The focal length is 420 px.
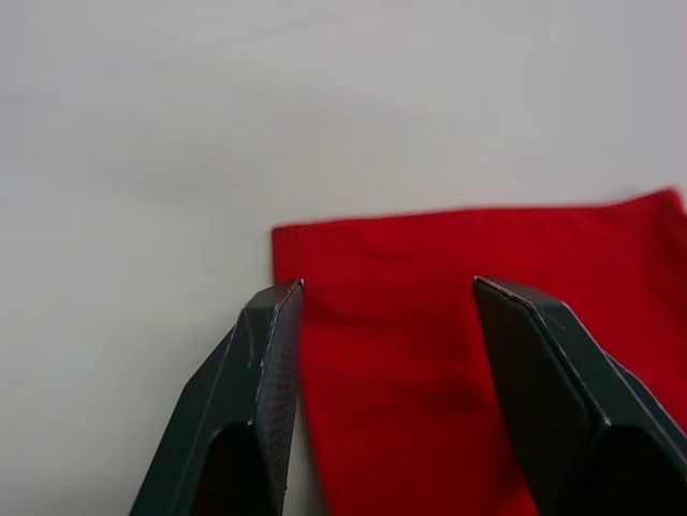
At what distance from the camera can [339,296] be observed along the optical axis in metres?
0.101

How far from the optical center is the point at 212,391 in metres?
0.060

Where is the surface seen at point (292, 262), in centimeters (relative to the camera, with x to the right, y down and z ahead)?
(-1.3, 0.2, 11.0)

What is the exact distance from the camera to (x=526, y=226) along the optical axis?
12.3 centimetres

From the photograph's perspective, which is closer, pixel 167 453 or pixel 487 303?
pixel 167 453

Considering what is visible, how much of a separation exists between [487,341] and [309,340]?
3.9cm

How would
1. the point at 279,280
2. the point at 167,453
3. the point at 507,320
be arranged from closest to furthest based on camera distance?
the point at 167,453, the point at 507,320, the point at 279,280

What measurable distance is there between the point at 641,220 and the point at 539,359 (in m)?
0.089

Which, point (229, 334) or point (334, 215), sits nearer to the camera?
point (229, 334)

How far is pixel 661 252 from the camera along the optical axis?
11.9cm

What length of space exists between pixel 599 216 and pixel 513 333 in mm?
73

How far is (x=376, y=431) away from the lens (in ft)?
0.285

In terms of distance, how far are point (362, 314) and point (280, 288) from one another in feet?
0.078

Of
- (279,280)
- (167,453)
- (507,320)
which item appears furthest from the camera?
(279,280)

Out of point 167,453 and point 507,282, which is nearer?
point 167,453

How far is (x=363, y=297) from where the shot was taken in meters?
0.101

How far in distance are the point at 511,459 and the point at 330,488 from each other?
1.40 inches

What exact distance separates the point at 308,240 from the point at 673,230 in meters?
0.104

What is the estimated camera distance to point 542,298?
0.073 meters

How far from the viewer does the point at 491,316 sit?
0.273ft

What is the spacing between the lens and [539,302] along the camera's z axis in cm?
7.1

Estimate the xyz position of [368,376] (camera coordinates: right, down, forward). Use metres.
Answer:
(0.006, 0.026, 0.092)

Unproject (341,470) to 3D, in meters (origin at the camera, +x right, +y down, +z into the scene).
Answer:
(0.000, 0.043, 0.084)
